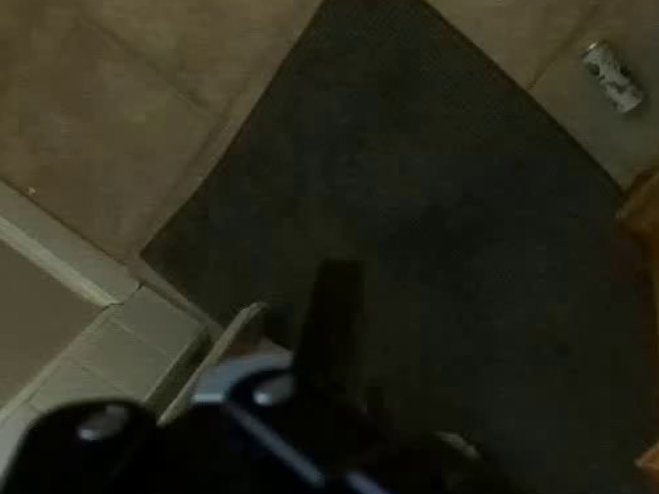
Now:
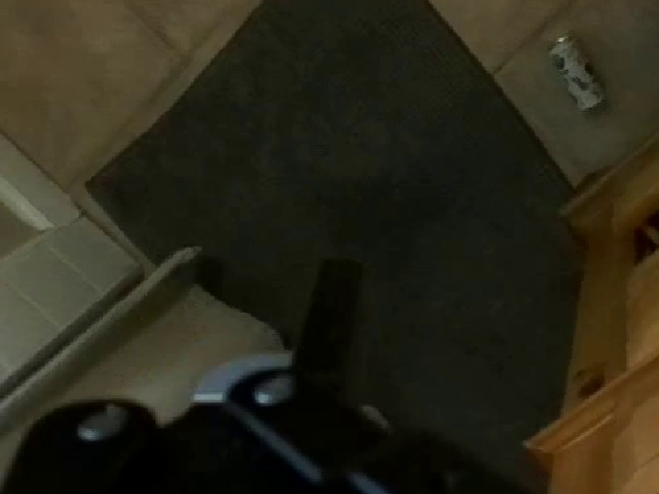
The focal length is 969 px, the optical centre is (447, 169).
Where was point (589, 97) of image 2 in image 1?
[628, 99]
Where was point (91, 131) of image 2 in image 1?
[139, 200]
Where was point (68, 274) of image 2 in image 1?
[137, 344]
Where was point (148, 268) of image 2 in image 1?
[215, 330]
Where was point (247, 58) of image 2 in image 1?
[283, 108]
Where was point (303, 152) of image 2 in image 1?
[350, 192]
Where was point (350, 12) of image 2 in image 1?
[379, 48]
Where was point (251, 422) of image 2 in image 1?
on the gripper
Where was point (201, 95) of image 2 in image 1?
[242, 150]
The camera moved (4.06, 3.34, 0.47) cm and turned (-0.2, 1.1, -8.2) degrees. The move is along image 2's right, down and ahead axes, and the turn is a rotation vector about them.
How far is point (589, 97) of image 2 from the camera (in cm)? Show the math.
Match in image 1: (628, 99)
Lens distortion: small
With the camera's turn undone = (628, 99) rotated by (0.2, -1.1, 8.2) degrees = (617, 121)
Disparity in x = 617 - 589 = 28 px
Pixels from centre = 617 - 447 = 170 px
Depth = (focal length · move right - pixels from centre · move ahead) / disparity = (969 · 4.06 - 170 · 0.47) / 28 = (3934.14 - 79.9) / 28 = 3854.24 / 28 = 137.7 cm
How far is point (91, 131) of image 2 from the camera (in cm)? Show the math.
Match in image 1: (139, 200)
Lens distortion: small
With the camera's turn undone = (139, 200) rotated by (0.2, -1.1, 8.2) degrees = (117, 151)
Disparity in x = 117 - 91 = 26 px
Pixels from centre = 117 - 447 = -330 px
Depth = (focal length · move right - pixels from centre · move ahead) / disparity = (969 · 4.06 - (-330) · 0.47) / 26 = (3934.14 - (-155.1)) / 26 = 4089.24 / 26 = 157.3 cm
